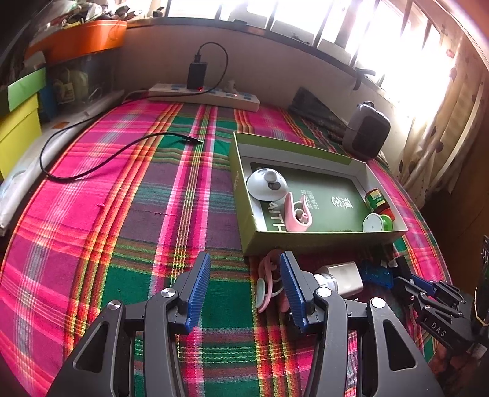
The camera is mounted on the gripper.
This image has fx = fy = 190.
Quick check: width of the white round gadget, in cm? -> 4.2 centimetres
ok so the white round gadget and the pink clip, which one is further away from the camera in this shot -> the white round gadget
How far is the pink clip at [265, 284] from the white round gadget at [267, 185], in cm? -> 10.2 centimetres
